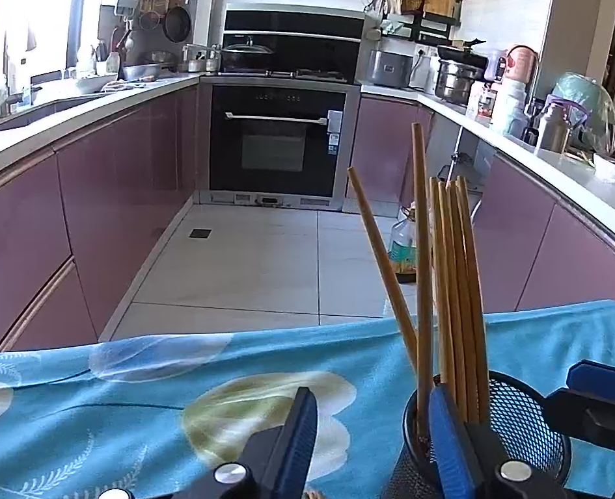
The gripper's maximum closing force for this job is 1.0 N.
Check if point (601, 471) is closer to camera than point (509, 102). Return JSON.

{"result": true}

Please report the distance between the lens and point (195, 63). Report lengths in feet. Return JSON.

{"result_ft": 8}

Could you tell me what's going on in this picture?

A gripper is positioned over a table with a blue patterned cloth and a mesh holder of wooden sticks, with a kitchen in the background.

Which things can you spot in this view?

I can see wooden sticks in a black mesh holder, a blue patterned cloth, parts of a gripper, purple cabinets, a built-in oven, pots and bottles.

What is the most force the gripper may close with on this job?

1.0 N

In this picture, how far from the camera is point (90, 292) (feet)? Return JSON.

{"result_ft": 4}

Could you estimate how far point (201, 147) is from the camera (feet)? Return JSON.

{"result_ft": 8}

